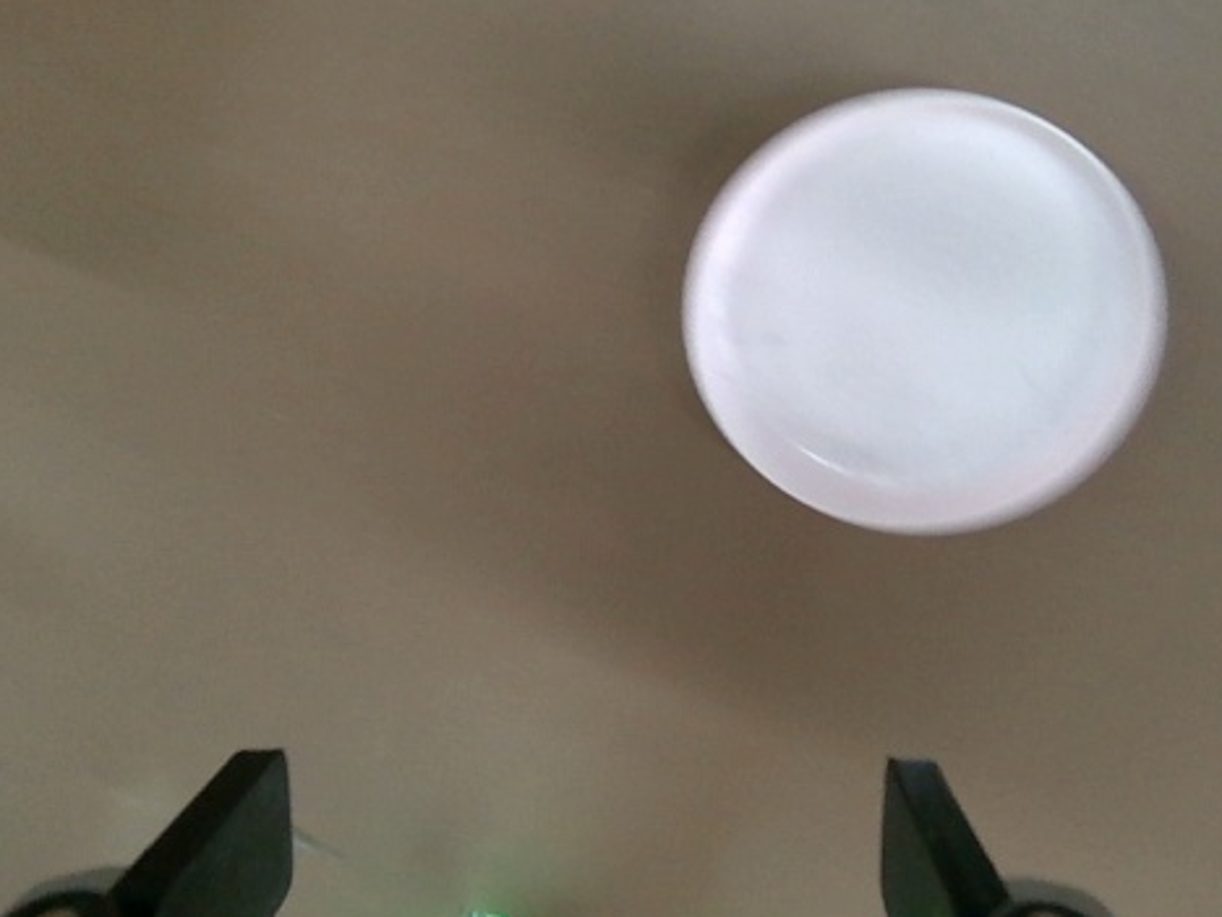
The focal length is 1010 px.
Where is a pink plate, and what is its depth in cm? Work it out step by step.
Position in the image: (928, 309)
Edge pixels: (762, 149), (1087, 474)
Span in pixels = √((1087 - 762)² + (474 - 149)²) = 460 px
True span ≈ 18.8 cm
Distance = focal length · true span / span in pixels = 1010 · 18.8 / 460 = 41.3 cm
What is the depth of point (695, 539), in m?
0.489
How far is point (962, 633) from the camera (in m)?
0.478
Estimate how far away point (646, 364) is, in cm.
45.8
